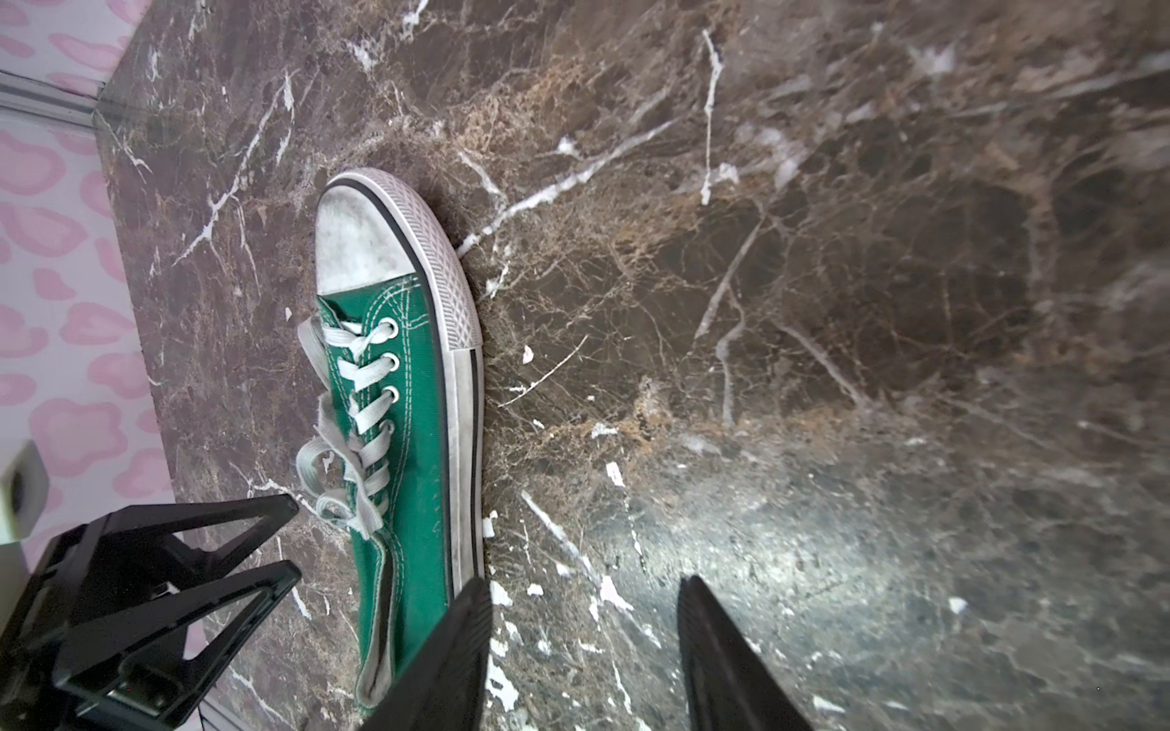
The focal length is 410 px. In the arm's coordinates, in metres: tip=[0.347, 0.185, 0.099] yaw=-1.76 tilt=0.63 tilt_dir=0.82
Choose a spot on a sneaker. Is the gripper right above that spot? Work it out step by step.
Sneaker: pixel (392, 341)
Spot straight below the gripper: (690, 469)
Error right in the image ≈ -0.140 m
Error up in the image ≈ 0.045 m
Image right, in the arm's axes = (cos(yaw), sin(yaw)) = (cos(-1.76), sin(-1.76)) = (-0.188, -0.982)
Image up, in the arm's axes = (-sin(yaw), cos(yaw)) = (0.982, -0.188)
Move = error right × image right + error up × image up = -0.140 × (-0.188, -0.982) + 0.045 × (0.982, -0.188) = (0.071, 0.129) m
Target = tip + move = (0.347, 0.185) + (0.071, 0.129) = (0.418, 0.314) m
Length of the move = √(0.071² + 0.129²) = 0.147 m
Lined up (within 0.02 m)? 0.147 ≥ 0.02, so no
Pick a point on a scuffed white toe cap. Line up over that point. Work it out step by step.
Scuffed white toe cap: pixel (363, 257)
Spot straight below the gripper: (690, 469)
Error right in the image ≈ -0.148 m
Error up in the image ≈ 0.083 m
Image right, in the arm's axes = (cos(yaw), sin(yaw)) = (cos(-1.76), sin(-1.76)) = (-0.188, -0.982)
Image up, in the arm's axes = (-sin(yaw), cos(yaw)) = (0.982, -0.188)
Move = error right × image right + error up × image up = -0.148 × (-0.188, -0.982) + 0.083 × (0.982, -0.188) = (0.109, 0.130) m
Target = tip + move = (0.347, 0.185) + (0.109, 0.130) = (0.456, 0.315) m
Length of the move = √(0.109² + 0.130²) = 0.170 m
Already lined up (within 0.02 m)? 0.170 ≥ 0.02, so no
